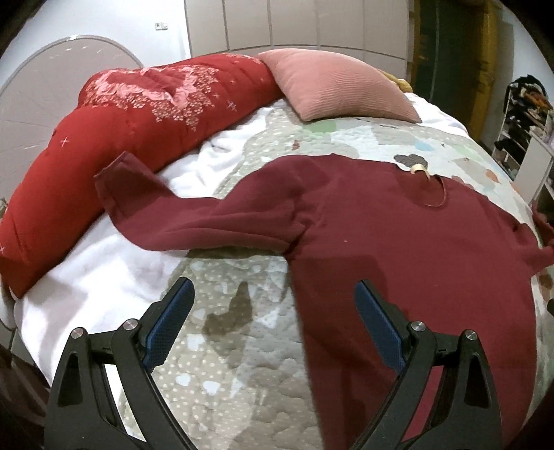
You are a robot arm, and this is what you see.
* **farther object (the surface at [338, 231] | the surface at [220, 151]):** The surface at [220, 151]
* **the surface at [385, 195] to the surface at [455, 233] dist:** 4.5 inches
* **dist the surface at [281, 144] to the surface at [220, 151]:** 4.7 inches
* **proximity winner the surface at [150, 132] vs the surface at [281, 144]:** The surface at [150, 132]
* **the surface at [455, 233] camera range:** 7.9 inches
